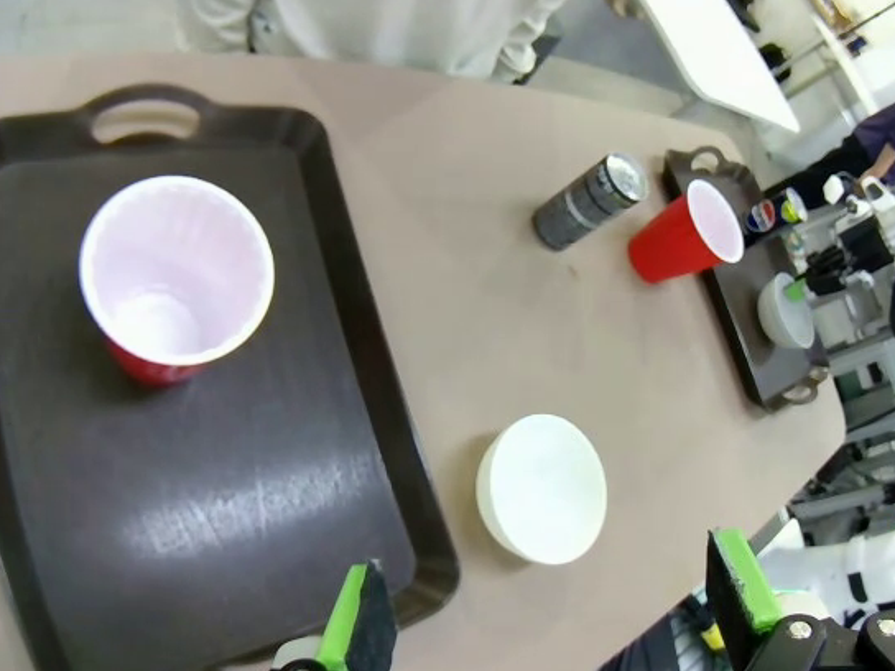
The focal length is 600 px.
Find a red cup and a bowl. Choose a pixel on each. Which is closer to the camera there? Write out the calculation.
Red cup: pixel (695, 236), depth ≈ 59.1 cm
Bowl: pixel (542, 479), depth ≈ 43.6 cm
Compare the depths: 43.6 < 59.1
Closer: bowl
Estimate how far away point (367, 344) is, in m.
0.412
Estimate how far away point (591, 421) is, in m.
0.552
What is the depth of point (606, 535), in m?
0.517
